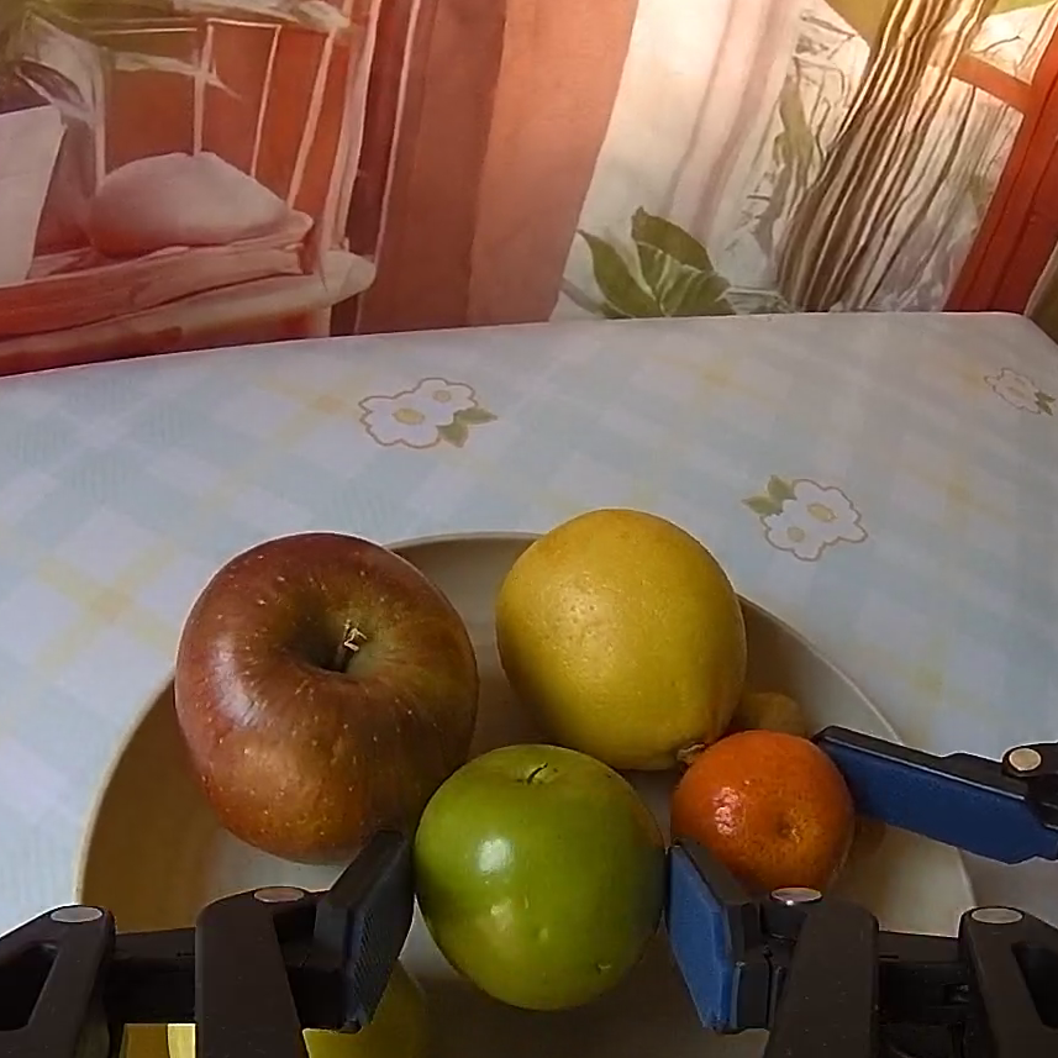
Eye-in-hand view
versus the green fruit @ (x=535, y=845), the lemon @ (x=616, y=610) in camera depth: farther
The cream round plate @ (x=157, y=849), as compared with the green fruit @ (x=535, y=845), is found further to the left in the image.
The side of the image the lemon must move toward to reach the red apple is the left.
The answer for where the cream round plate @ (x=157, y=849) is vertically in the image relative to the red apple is down.
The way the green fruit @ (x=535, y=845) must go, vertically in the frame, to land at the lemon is up.
